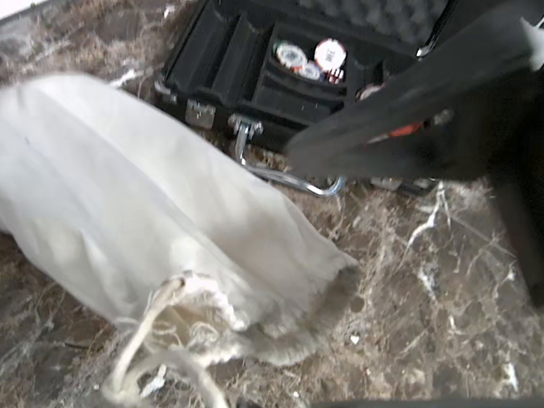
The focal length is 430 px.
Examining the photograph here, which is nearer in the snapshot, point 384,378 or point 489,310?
point 384,378

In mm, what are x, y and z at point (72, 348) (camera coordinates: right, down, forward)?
(-142, 95, 296)

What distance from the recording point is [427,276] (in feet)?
1.368

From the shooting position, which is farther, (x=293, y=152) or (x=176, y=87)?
(x=176, y=87)

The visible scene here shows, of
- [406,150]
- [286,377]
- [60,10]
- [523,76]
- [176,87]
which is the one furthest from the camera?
[60,10]

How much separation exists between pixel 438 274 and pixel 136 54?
0.390 metres

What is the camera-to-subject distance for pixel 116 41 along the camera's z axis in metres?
0.488

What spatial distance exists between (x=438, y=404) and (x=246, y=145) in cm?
34.4

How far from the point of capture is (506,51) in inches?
4.76

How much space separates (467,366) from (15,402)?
1.119ft

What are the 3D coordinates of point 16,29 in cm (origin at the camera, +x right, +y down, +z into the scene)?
(-29.1, -18.6, 45.4)

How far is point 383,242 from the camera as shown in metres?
0.424

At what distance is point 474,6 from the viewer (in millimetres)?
547

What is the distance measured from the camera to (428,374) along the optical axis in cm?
36.1

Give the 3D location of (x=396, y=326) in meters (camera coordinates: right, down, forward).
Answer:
(0.102, 0.095, 0.378)

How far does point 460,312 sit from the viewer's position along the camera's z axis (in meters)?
0.403

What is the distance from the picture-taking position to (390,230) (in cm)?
43.5

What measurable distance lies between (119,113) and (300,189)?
201mm

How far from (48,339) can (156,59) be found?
31.7 centimetres

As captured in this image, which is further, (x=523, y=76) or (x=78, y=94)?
(x=78, y=94)

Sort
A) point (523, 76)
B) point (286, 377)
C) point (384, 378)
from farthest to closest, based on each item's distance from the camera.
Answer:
point (384, 378)
point (286, 377)
point (523, 76)

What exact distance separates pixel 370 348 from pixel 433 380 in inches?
2.09

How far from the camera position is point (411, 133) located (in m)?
0.166
